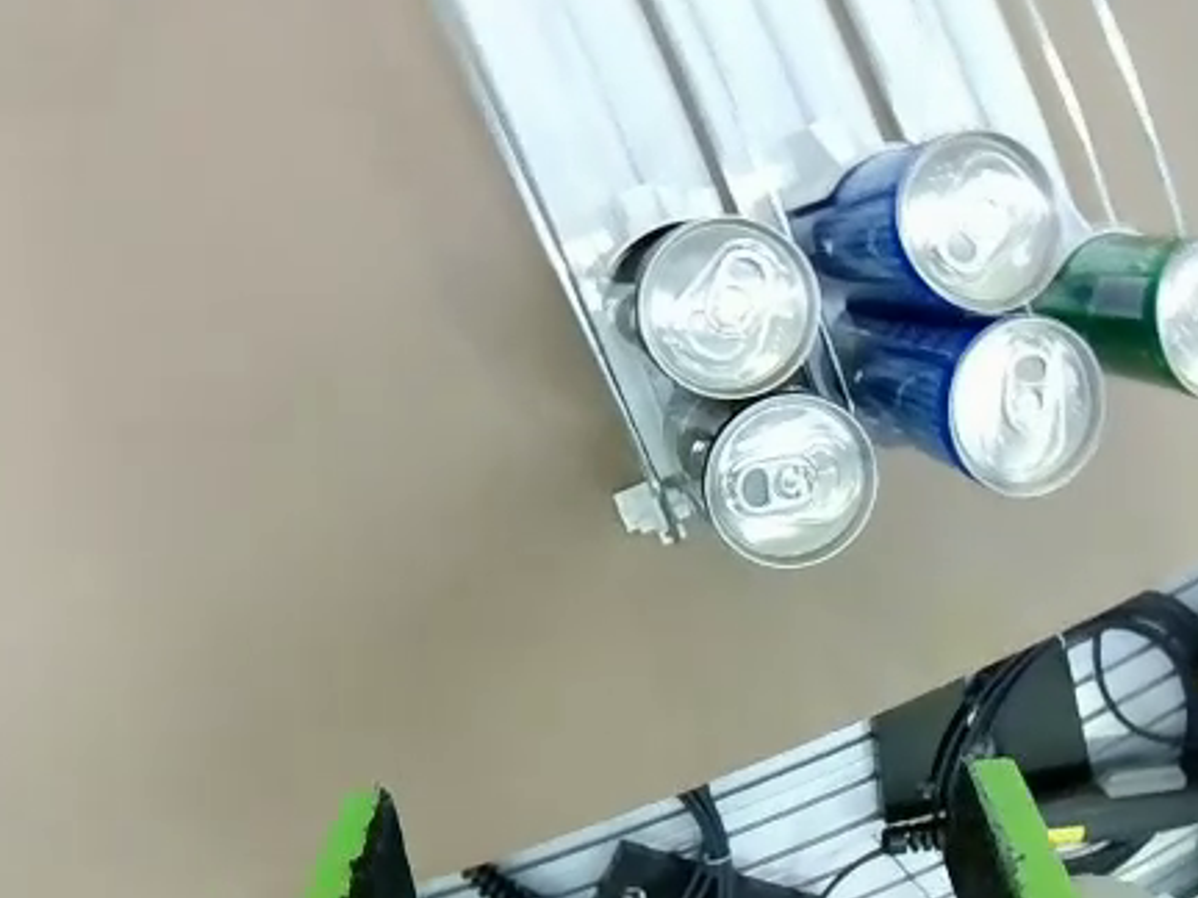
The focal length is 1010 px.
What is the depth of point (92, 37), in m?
0.352
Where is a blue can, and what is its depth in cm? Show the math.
Position in the image: (996, 397)
Edge pixels: (967, 474), (972, 321)
Size in the image = √((972 - 967)² + (474 - 321)²) = 153 px
Physical size ≈ 4.4 cm
Depth = focal length × physical size / size in the image = 1010 × 4.4 / 153 = 29.0 cm
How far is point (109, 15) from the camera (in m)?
0.350
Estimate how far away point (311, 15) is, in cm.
35.9
